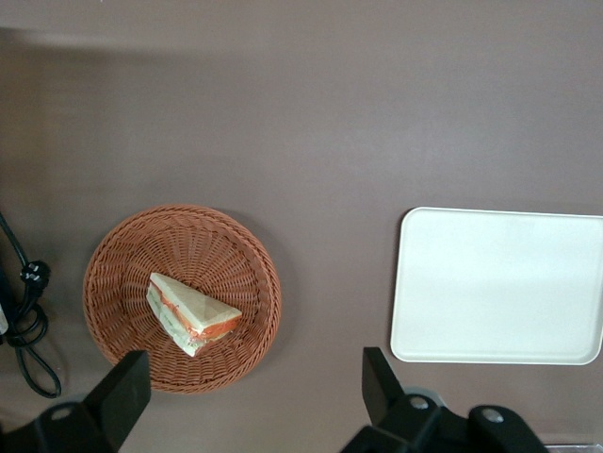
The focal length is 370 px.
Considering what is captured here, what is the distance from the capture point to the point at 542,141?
0.59 metres

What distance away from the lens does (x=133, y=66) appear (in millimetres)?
544

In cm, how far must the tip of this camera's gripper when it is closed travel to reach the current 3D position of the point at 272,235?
43.2

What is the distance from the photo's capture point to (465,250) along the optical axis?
23.94 inches

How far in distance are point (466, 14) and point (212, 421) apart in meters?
0.78

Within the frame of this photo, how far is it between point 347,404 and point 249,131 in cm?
49.2

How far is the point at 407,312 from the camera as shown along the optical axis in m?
0.62

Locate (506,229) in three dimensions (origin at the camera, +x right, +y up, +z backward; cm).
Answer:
(33.8, 0.3, -60.7)

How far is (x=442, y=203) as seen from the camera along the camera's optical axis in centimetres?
59.7

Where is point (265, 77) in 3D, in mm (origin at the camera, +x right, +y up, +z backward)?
(-59, 234, -555)

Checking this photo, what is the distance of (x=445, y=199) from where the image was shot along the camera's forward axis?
59.6 cm

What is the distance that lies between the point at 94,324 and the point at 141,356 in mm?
477

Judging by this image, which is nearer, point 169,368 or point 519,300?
point 169,368

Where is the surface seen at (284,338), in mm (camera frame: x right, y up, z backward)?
(-34, -180, -618)

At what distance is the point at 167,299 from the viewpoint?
519 mm

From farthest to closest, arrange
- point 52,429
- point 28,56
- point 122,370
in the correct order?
point 28,56 → point 122,370 → point 52,429

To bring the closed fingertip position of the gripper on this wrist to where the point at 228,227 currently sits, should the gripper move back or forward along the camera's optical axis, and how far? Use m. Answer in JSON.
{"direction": "forward", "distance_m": 0.365}

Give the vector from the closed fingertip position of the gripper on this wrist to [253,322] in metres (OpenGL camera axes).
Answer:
(-0.069, -0.094, -0.427)

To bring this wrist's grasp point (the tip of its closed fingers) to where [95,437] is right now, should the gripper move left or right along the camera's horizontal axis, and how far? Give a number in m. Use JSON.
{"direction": "left", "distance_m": 0.037}

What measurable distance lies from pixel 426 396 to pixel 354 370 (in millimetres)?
562

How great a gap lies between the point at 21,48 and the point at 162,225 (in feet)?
1.07

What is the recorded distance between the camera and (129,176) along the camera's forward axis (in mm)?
566

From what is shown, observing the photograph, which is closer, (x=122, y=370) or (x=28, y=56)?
(x=122, y=370)

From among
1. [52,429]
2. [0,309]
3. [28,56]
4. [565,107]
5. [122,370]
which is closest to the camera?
[52,429]

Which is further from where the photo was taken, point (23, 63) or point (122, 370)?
point (23, 63)

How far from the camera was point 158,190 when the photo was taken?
572mm

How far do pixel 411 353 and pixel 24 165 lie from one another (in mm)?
692
